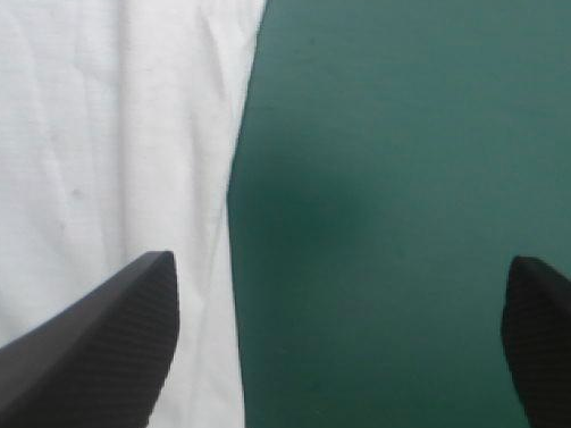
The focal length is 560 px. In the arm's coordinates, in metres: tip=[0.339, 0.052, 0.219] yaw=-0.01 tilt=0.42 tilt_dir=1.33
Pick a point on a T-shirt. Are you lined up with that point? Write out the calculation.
T-shirt: pixel (118, 8)
Where the gripper would land: (306, 229)
Error right in the image ≈ -0.085 m
Error up in the image ≈ 0.096 m
Image right, in the arm's axes = (cos(yaw), sin(yaw)) = (cos(-0.01), sin(-0.01)) = (1.000, -0.010)
Image up, in the arm's axes = (-sin(yaw), cos(yaw)) = (0.010, 1.000)
Move = error right × image right + error up × image up = -0.085 × (1.000, -0.010) + 0.096 × (0.010, 1.000) = (-0.084, 0.097) m
Target = tip + move = (0.339, 0.052) + (-0.084, 0.097) = (0.255, 0.149) m
Distance to move = √((-0.084)² + 0.097²) = 0.128 m
Lined up (within 0.02 m)? 0.128 ≥ 0.02, so no
